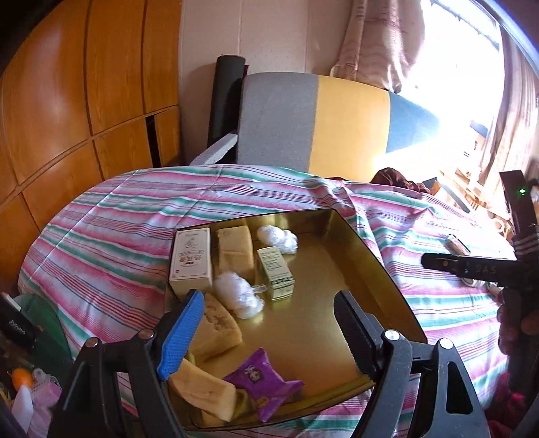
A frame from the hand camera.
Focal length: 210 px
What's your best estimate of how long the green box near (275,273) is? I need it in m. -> Looks like 0.077 metres.
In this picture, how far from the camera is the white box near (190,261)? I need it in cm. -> About 25.3 centimetres.
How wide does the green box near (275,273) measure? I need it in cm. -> The green box near (275,273): about 3.3 centimetres.
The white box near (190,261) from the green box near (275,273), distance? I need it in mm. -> About 111 millimetres, straight-line.
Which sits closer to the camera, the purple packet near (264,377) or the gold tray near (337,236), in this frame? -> The purple packet is nearer.
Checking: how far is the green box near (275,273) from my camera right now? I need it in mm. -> It's 270 millimetres away.
